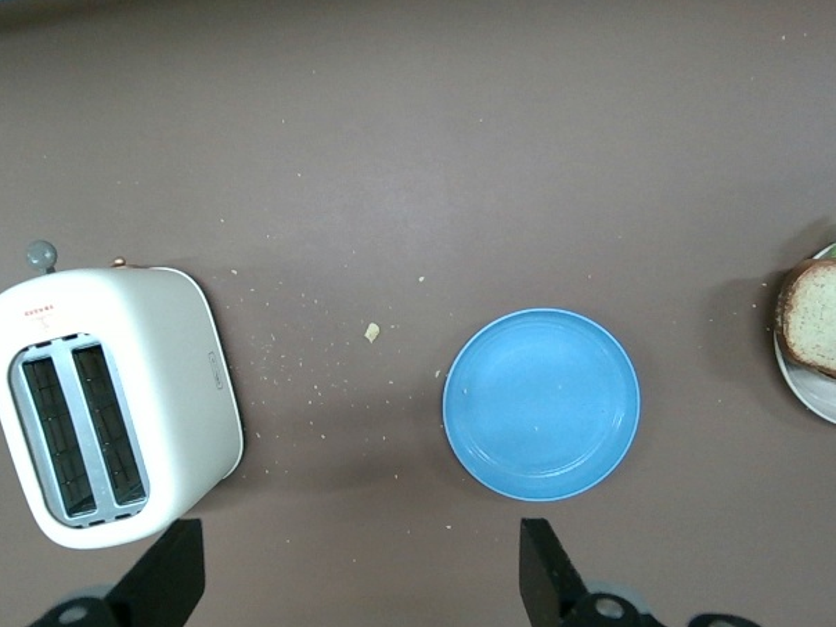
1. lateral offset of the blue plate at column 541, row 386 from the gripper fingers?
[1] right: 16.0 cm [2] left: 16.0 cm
[1]
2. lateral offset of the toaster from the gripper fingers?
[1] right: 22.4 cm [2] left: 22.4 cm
[2]
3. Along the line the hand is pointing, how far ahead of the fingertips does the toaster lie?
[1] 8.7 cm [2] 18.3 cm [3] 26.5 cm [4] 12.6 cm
[3]
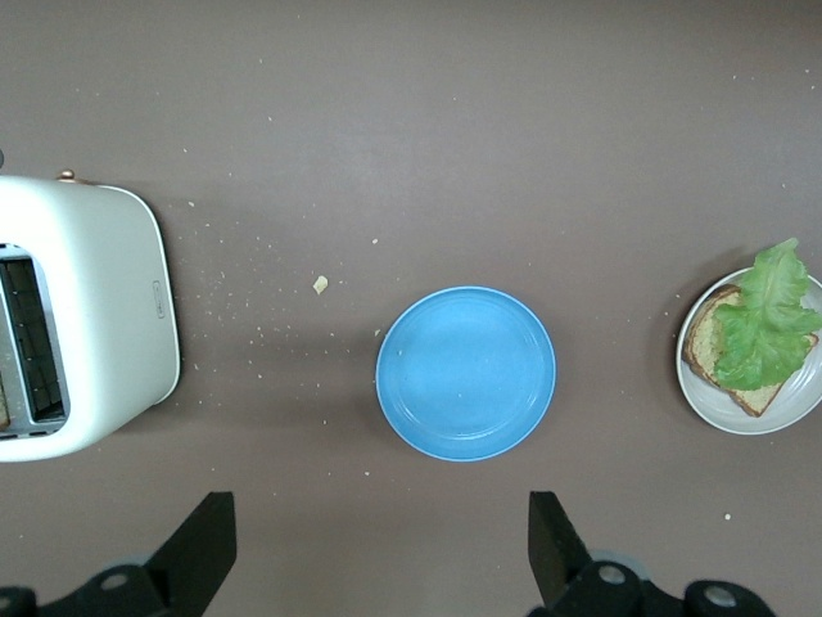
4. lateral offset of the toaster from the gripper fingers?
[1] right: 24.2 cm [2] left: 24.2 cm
[2]
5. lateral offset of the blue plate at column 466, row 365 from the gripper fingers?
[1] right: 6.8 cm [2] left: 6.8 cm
[1]
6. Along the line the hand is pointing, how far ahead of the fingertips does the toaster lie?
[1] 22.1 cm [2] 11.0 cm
[1]
